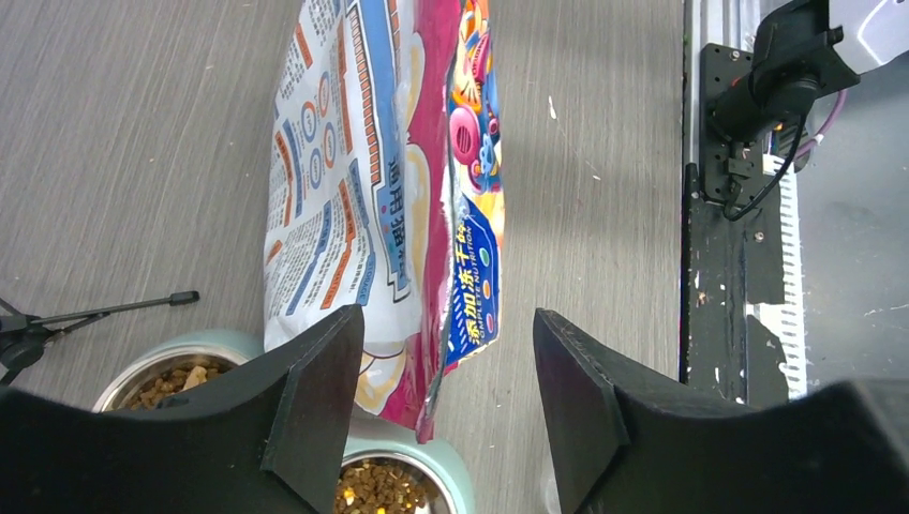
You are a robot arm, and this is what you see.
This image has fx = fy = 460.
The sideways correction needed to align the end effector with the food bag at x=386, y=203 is 2.5 cm left.
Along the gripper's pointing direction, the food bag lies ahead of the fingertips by 6.0 cm.
